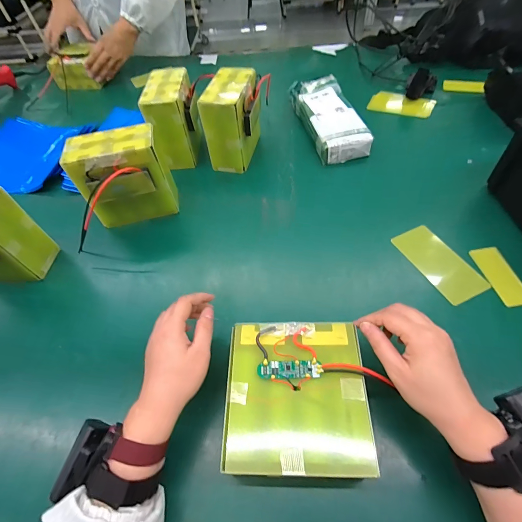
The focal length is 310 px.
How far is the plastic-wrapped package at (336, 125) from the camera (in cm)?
69.4
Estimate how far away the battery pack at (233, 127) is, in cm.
62.7
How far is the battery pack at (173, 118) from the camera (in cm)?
64.6
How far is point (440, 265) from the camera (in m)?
0.46
